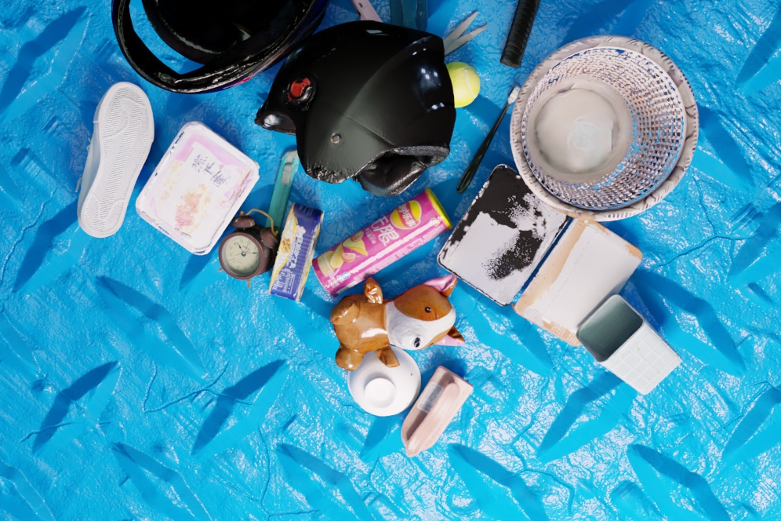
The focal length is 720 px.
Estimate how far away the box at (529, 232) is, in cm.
105.9
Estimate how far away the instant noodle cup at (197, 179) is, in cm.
110.3
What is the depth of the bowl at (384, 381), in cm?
112.1
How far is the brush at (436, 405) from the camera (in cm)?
111.6
